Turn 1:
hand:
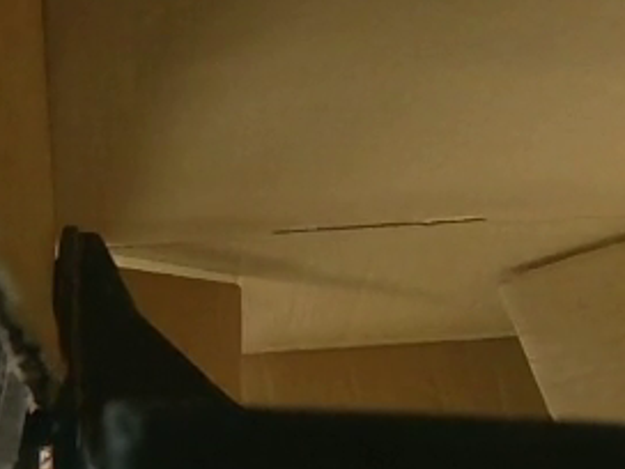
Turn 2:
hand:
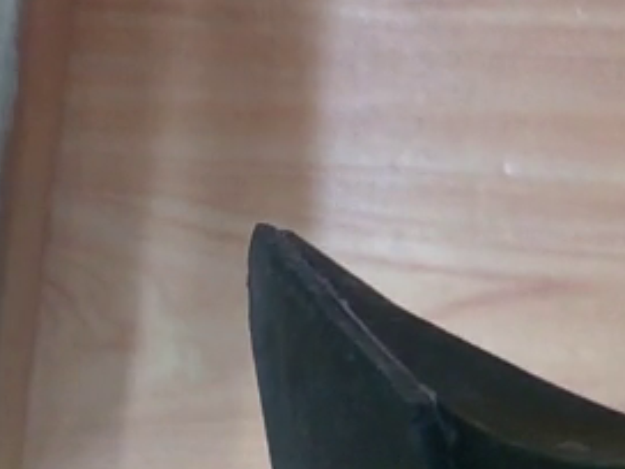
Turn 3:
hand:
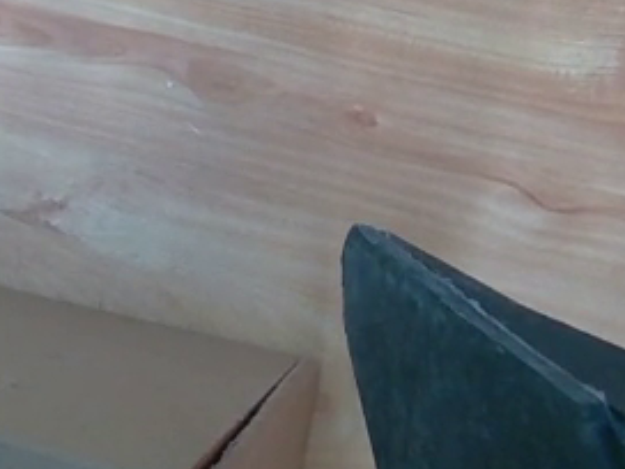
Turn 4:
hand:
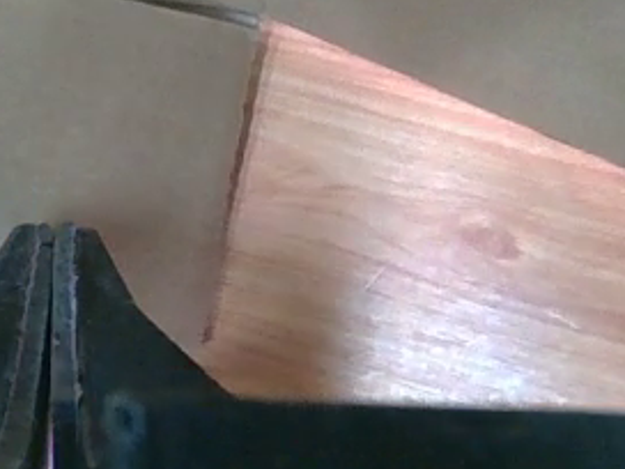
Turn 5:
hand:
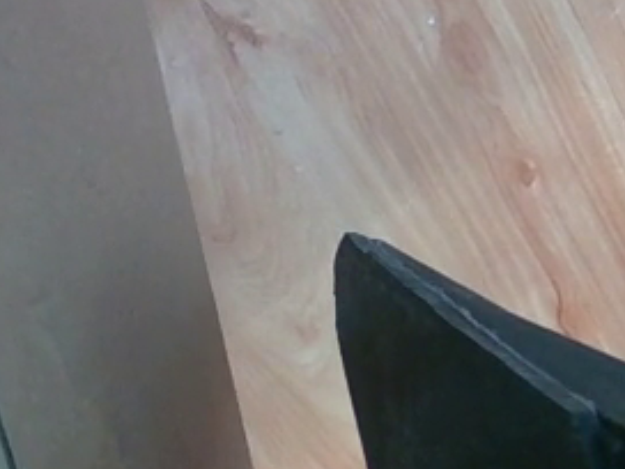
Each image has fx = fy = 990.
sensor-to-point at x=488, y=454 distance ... 10.5 centimetres.
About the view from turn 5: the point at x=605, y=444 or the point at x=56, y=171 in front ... The point at x=605, y=444.
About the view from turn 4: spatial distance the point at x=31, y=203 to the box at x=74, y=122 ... 1.7 centimetres.
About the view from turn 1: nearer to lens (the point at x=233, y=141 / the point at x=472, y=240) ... The point at x=233, y=141.
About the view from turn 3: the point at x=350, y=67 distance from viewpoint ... 32.7 centimetres.
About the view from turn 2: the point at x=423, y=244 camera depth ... 19.9 centimetres.
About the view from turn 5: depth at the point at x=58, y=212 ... 11.9 centimetres.
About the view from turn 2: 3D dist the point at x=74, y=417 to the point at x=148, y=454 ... 1.7 centimetres.
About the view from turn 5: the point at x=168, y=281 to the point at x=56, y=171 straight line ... 2.8 centimetres.
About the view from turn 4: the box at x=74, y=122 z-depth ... 17.4 centimetres.
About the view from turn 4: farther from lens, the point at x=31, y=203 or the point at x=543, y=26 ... The point at x=31, y=203.
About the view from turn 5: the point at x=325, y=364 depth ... 36.7 centimetres.
